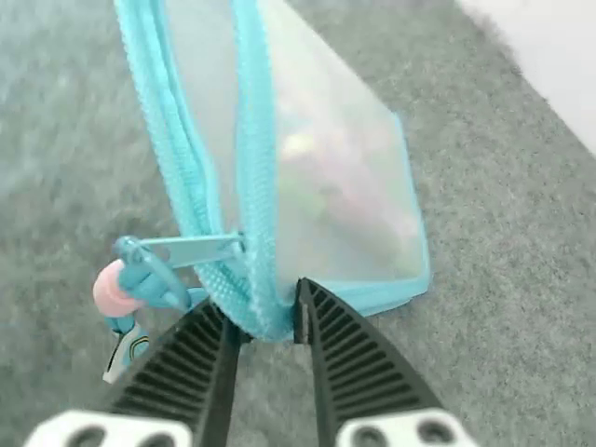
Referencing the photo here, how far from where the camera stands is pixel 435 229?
0.988ft

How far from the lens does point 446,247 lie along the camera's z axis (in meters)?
0.298

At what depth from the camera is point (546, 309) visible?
0.986 ft

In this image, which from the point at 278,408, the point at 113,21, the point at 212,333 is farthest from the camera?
the point at 113,21

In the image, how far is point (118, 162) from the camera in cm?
26.4

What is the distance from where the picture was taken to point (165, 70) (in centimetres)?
12.0

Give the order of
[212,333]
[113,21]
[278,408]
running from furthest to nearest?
[113,21], [278,408], [212,333]

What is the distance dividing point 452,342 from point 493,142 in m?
0.169

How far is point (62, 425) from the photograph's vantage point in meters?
0.072

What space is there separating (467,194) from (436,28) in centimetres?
16.2

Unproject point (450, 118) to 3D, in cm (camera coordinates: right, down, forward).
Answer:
(12.7, -8.1, 34.4)

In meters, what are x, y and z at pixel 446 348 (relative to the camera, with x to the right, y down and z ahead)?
(0.097, 0.083, 0.271)

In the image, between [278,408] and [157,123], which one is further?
[278,408]

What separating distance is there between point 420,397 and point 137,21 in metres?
0.119

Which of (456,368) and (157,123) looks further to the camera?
(456,368)

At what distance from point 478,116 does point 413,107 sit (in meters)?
0.059

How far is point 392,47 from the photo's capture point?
358 millimetres

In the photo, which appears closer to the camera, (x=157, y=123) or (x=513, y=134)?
(x=157, y=123)

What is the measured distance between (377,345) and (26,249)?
21.2 centimetres

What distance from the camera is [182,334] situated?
0.100 metres

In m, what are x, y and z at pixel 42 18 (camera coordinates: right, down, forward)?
(-0.172, -0.137, 0.289)

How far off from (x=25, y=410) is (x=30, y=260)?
76 millimetres

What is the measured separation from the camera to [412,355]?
0.264 meters
